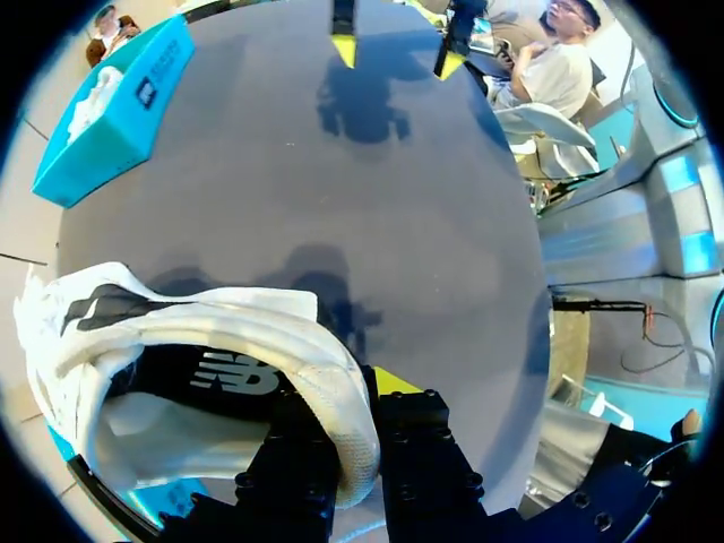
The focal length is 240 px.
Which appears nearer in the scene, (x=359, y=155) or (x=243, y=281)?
(x=243, y=281)

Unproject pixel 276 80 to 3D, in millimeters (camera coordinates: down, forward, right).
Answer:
(-327, 281, -140)

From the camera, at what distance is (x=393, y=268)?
285 millimetres

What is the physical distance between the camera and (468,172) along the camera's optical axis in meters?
0.319

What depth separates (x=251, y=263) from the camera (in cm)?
25.7

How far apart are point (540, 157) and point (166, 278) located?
226.8cm

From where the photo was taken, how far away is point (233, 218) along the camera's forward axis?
0.257 meters

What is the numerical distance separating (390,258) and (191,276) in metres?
0.248

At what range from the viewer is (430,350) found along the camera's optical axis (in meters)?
0.285

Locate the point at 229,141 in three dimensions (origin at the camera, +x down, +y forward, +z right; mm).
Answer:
(-190, 261, -185)

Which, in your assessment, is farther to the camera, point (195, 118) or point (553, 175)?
point (553, 175)

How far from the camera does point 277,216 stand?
0.874 feet

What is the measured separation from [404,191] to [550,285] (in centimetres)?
68.8

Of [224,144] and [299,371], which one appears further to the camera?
[224,144]

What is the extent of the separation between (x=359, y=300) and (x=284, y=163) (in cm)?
19.8

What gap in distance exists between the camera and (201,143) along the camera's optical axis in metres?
0.254

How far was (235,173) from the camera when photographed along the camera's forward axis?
261mm

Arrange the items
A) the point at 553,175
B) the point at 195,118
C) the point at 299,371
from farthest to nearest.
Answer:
the point at 553,175 > the point at 195,118 > the point at 299,371

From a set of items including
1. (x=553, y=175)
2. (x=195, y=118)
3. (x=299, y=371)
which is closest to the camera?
(x=299, y=371)

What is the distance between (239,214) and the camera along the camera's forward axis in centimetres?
25.8

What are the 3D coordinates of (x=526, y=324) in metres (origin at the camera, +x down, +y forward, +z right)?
(0.077, 0.317, 0.271)

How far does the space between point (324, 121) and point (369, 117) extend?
0.224ft

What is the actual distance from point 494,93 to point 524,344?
0.873 metres
